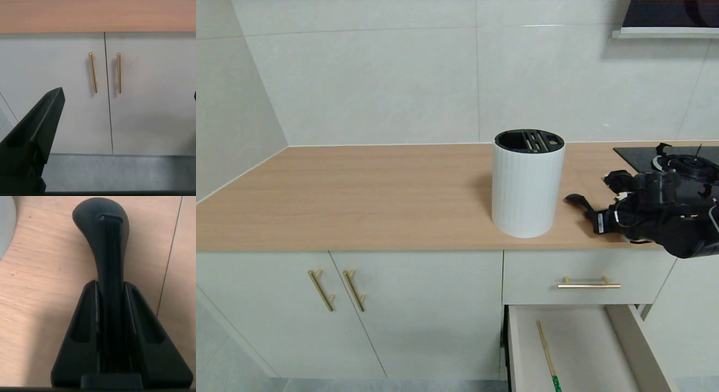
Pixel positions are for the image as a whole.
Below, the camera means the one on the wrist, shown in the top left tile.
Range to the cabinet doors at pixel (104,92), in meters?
Maybe 0.636 m.
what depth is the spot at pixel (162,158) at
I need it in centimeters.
100.0 cm.
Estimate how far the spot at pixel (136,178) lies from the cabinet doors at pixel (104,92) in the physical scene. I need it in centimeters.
Around 57.8 cm, point to point.
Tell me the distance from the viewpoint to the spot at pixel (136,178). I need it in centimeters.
93.5 cm or so.
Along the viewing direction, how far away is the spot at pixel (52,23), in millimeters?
Close to 501 mm.
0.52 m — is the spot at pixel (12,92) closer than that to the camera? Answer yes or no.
no
